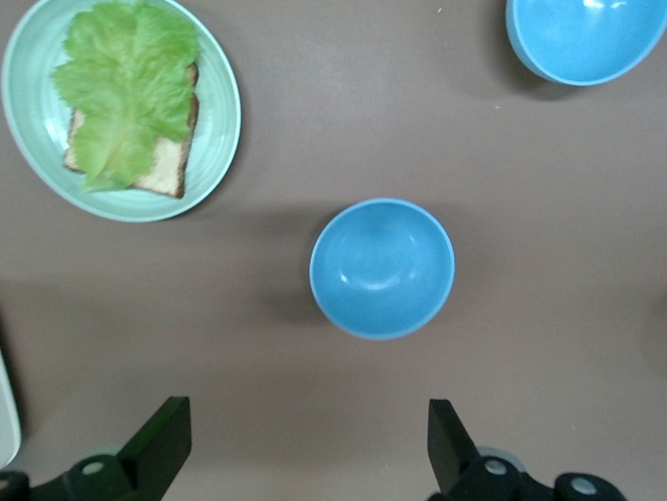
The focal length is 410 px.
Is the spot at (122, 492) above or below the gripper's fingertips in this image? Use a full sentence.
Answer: The spot at (122, 492) appears below the gripper's fingertips in the image.
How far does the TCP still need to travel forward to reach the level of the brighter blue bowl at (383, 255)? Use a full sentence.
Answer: In the gripper's forward direction, the gap from the tips to the brighter blue bowl at (383, 255) measures 25.2 centimetres.
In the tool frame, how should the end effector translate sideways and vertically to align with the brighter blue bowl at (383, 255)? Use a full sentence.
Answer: The alignment correction needed for the brighter blue bowl at (383, 255) in the end effector's frame is 5.7 centimetres to the right and 4.0 centimetres up.
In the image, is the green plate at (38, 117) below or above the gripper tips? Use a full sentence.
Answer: The green plate at (38, 117) appears above the gripper tips in the image.
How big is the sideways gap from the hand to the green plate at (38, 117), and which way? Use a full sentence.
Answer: Lining my fingers up with the green plate at (38, 117) takes a sideways move of 25.7 centimetres to the left.
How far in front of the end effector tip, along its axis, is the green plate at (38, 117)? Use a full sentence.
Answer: Along where the gripper points, the separation between its tips and the green plate at (38, 117) is 20.9 centimetres.
